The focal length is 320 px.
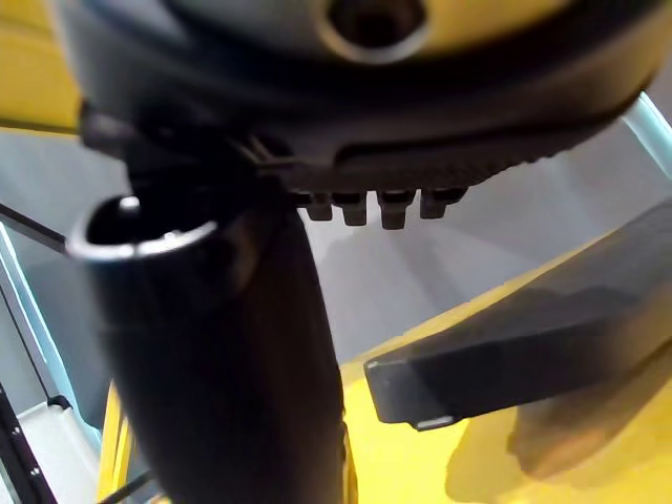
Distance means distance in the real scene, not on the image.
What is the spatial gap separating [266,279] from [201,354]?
1.8 cm

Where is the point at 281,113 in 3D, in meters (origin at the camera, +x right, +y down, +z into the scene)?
(-0.010, -0.024, 0.053)

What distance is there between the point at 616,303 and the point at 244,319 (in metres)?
0.141

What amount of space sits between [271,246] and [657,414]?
0.553 ft

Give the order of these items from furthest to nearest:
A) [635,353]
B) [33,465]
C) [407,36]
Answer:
[33,465], [635,353], [407,36]

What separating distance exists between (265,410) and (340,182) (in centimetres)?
5.0

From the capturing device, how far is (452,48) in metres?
0.046

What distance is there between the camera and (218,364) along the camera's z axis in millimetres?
59

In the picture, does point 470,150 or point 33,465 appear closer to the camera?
point 470,150

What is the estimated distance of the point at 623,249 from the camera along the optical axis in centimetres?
16.6

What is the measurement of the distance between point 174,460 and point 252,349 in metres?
0.026

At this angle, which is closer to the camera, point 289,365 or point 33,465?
point 289,365

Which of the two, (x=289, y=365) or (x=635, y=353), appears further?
(x=635, y=353)

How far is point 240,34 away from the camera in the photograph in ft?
0.147

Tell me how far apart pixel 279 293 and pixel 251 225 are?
0.052 feet

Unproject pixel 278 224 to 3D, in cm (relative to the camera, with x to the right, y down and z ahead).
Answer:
(-1.3, -0.7, 6.6)

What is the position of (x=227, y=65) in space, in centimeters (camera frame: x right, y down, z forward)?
(-1.7, -2.9, 4.7)

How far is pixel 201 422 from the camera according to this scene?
2.38 inches

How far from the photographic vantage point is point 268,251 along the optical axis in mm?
63

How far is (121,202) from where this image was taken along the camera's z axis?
5.9cm

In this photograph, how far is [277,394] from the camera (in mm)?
66

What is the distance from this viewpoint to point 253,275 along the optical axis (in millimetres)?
61

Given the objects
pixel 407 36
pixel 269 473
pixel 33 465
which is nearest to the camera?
pixel 407 36
